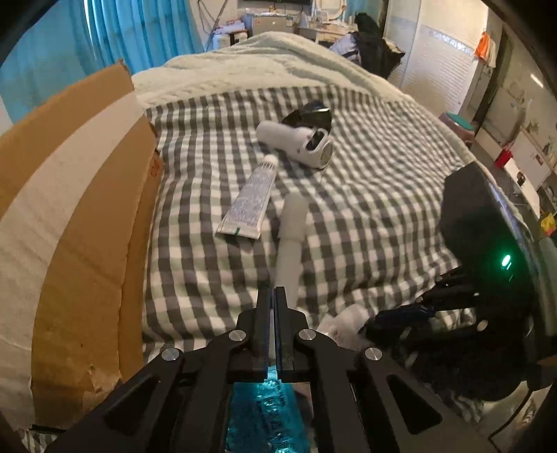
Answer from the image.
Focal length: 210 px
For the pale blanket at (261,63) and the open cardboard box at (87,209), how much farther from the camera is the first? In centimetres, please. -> Around 32.9cm, I think.
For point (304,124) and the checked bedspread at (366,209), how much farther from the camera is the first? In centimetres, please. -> Around 4.3cm, I think.
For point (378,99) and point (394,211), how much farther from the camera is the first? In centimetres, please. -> Around 13.2cm, I think.
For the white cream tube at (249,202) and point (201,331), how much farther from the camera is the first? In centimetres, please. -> Around 3.8cm, I think.
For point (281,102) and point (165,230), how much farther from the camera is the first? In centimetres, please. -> Around 12.1cm, I think.
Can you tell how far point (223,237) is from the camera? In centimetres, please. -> Point (223,237) sits about 16.2cm away.
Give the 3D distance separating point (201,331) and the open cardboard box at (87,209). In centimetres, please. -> It's about 10.8cm.
